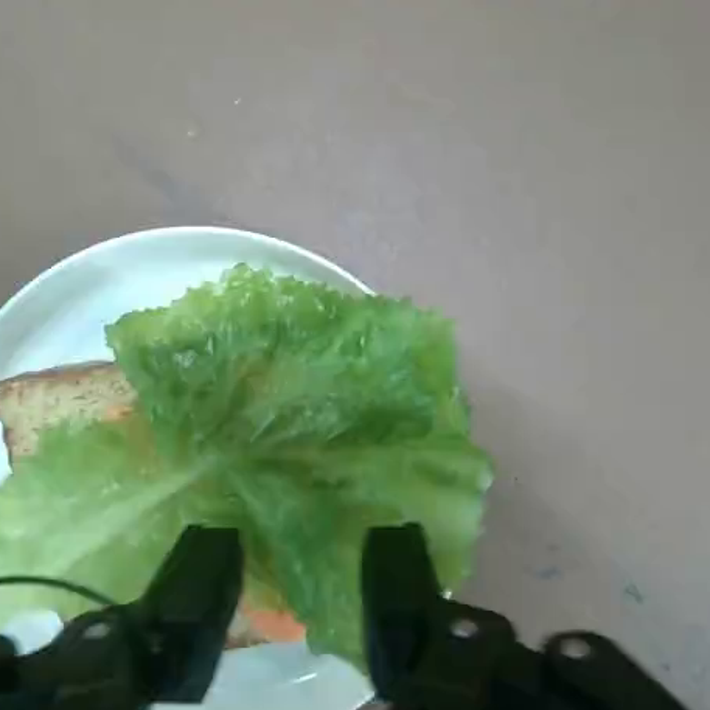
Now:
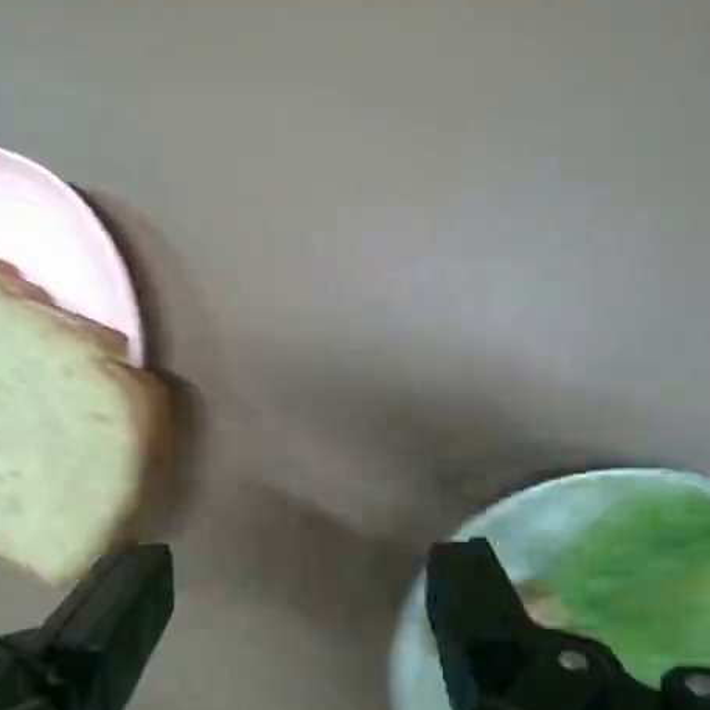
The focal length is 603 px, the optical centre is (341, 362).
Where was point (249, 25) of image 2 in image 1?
out of view
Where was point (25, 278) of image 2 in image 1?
out of view
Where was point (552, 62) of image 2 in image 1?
out of view
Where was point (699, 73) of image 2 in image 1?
out of view
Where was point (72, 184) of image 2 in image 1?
out of view
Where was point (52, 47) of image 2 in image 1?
out of view
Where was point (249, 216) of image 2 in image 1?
out of view
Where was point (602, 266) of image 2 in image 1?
[298, 20]
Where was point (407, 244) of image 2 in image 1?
out of view
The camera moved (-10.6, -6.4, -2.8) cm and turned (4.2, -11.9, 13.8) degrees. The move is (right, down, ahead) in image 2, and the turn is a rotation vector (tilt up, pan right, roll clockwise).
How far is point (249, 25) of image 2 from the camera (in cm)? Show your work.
Same point in image 1: out of view, so can't triangulate
Depth by eye ~ 27.7 cm
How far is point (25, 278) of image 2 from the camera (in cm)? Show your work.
Same point in image 1: out of view, so can't triangulate
Depth by eye ~ 30.0 cm
